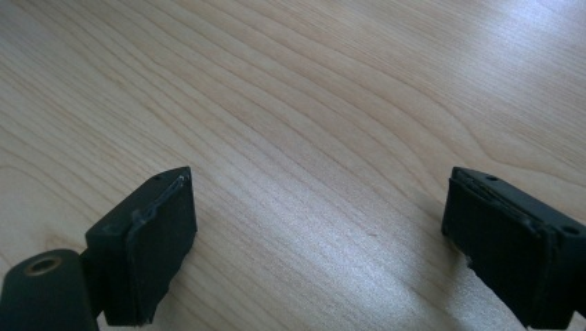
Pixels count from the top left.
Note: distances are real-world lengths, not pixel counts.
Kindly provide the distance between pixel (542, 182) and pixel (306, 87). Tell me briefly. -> Roughly 0.097m in a straight line.
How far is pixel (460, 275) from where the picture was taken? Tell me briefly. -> Approximately 0.094m.
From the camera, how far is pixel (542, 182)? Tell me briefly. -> It's about 0.109m away.
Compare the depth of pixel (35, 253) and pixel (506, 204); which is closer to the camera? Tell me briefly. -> Should be pixel (506, 204).
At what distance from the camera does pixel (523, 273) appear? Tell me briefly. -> Somewhere near 0.060m.
